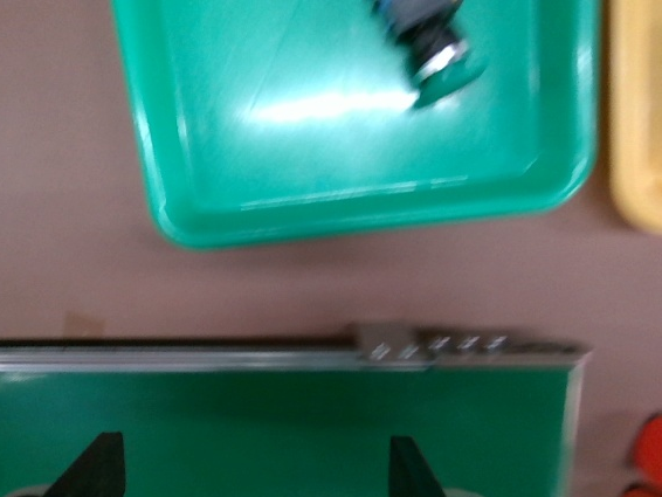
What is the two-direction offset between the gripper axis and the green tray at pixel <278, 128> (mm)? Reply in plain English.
The in-plane displacement from the gripper axis to the green tray at pixel <278, 128> amounts to 5 millimetres to the right and 140 millimetres up.

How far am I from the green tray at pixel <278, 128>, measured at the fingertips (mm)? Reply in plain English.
The gap between the jaw tips and the green tray at pixel <278, 128> is about 191 millimetres.

